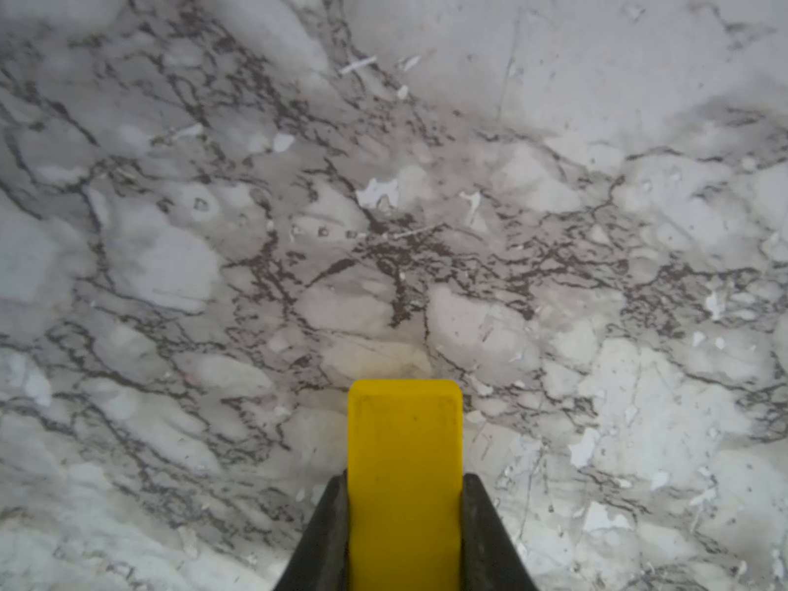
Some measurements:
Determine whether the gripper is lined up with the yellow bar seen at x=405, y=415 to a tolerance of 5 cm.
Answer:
yes
